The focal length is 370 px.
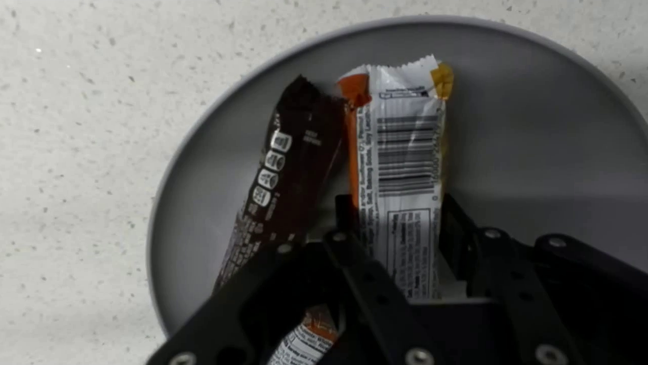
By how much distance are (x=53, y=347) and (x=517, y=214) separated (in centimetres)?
28.4

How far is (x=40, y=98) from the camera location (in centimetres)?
17.2

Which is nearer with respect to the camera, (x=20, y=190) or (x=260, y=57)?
(x=260, y=57)

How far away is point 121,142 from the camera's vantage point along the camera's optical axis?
0.180m

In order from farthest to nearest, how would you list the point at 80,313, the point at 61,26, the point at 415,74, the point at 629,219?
the point at 80,313 > the point at 629,219 > the point at 61,26 > the point at 415,74

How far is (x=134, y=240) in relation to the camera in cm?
20.0

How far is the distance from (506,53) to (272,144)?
106 millimetres

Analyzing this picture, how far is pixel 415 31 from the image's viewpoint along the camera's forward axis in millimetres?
151

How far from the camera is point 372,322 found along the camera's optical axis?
8.0 centimetres

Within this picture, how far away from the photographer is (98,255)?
20.4 cm

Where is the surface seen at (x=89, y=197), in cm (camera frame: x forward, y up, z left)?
(19.1, -1.0, 12.3)

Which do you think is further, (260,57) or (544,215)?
(544,215)

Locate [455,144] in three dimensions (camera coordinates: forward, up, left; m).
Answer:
(0.178, 0.016, -0.062)

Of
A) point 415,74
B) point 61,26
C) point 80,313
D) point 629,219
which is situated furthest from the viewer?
point 80,313

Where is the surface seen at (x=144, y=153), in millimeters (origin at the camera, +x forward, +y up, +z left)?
(182, 12, 90)

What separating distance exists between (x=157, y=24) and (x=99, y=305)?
16.3cm

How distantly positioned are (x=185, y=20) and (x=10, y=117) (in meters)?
0.098

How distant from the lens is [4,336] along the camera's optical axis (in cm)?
22.5

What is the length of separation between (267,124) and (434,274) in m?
0.099

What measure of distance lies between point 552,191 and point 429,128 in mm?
89

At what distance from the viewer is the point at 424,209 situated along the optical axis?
0.150 m

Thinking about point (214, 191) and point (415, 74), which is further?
point (214, 191)

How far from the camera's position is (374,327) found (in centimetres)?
7.8
